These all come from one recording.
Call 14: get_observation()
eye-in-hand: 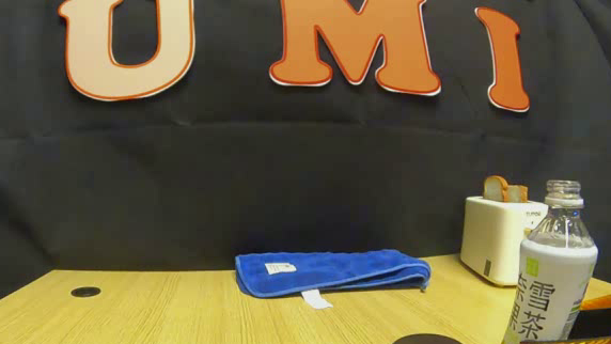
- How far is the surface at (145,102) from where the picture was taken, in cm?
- around 61.7 centimeters
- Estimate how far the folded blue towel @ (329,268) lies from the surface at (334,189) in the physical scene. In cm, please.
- around 18.0 centimeters
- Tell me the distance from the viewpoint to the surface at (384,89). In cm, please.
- around 69.6 centimeters
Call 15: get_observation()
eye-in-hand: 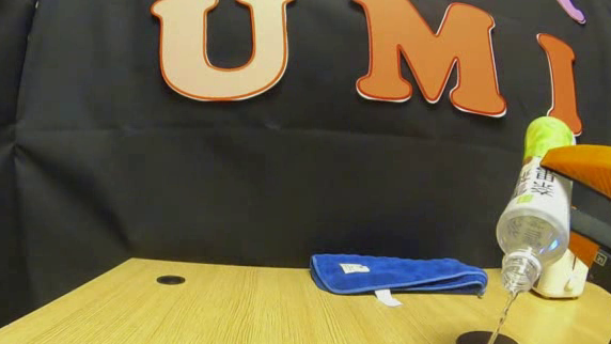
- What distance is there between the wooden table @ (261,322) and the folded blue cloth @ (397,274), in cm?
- around 32.3 centimeters
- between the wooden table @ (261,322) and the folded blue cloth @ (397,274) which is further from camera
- the folded blue cloth
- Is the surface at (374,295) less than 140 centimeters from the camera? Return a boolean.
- true
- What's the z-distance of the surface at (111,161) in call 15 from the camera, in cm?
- around 68.5 centimeters
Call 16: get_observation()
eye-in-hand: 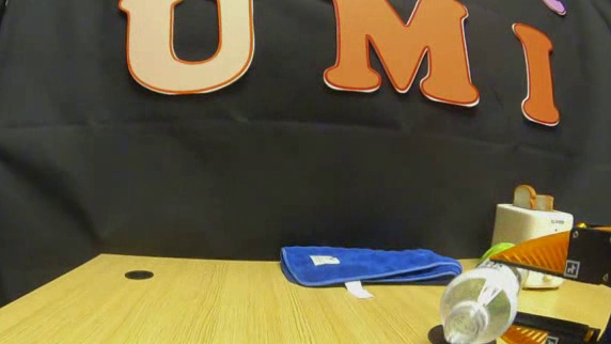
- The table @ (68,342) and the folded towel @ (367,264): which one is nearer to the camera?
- the table
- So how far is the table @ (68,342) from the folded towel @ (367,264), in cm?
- around 54.7 centimeters
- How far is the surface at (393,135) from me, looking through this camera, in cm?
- around 73.3 centimeters
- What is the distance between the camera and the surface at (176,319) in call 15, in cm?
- around 41.3 centimeters
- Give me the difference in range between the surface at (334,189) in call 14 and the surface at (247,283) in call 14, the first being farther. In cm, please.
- around 12.7 centimeters
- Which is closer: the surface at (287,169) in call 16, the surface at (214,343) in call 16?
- the surface at (214,343) in call 16
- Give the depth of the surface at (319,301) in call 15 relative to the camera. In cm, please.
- around 55.2 centimeters
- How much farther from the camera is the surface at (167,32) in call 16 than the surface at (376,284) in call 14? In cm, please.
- 10.5 centimeters
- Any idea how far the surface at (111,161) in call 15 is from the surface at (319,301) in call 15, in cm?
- around 56.4 centimeters
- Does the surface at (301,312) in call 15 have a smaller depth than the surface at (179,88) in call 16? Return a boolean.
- true
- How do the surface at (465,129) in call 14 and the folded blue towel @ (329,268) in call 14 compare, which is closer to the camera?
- the folded blue towel @ (329,268) in call 14
